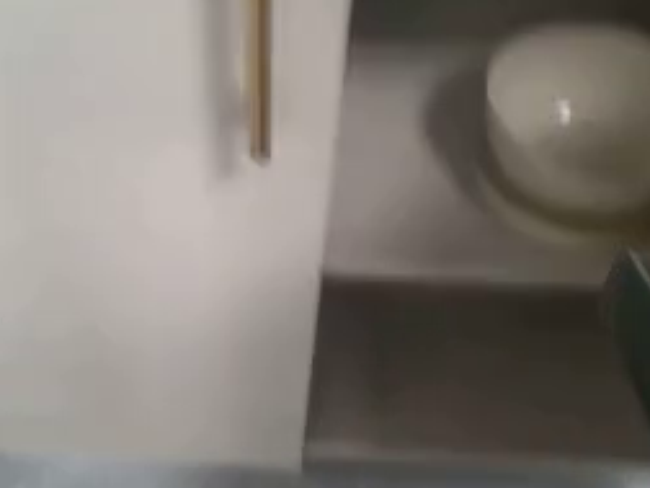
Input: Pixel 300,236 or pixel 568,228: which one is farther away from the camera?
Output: pixel 568,228
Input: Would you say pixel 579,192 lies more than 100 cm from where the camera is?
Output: no
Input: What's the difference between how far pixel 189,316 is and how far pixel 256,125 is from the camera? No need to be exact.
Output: 18 cm
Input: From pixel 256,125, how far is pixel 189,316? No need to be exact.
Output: 21 cm
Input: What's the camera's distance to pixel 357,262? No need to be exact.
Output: 58 cm
